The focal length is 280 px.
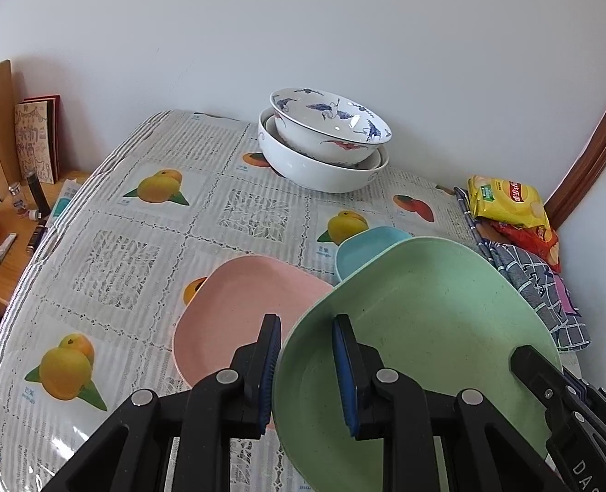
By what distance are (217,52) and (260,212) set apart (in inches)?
12.35

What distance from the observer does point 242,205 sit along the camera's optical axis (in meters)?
0.334

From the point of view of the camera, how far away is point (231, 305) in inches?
9.33

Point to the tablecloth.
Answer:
(126, 263)

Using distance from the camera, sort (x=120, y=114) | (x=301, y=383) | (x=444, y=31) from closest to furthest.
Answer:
(x=301, y=383), (x=444, y=31), (x=120, y=114)

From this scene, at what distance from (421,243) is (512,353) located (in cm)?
9.0

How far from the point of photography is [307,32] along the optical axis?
365 millimetres

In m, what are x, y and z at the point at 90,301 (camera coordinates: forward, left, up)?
(0.201, 0.195, -0.050)

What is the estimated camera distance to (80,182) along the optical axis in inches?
18.88

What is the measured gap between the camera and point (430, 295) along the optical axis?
14.5cm

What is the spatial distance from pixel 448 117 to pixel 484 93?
97 millimetres

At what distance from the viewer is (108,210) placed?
27.0 cm

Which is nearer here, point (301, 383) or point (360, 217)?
point (301, 383)

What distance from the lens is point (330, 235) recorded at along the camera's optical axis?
336 mm

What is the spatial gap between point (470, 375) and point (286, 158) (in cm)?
29.2

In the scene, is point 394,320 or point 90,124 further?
point 90,124

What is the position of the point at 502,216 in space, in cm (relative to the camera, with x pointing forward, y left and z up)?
(44.0, -38.0, 5.8)

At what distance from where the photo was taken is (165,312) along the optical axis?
8.80 inches
